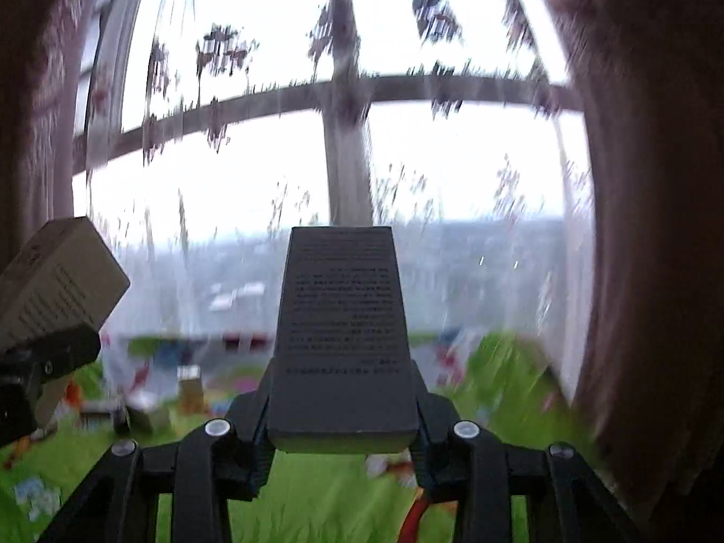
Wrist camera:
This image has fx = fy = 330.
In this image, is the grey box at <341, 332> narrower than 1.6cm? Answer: No
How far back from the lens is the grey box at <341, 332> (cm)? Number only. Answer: 9.9
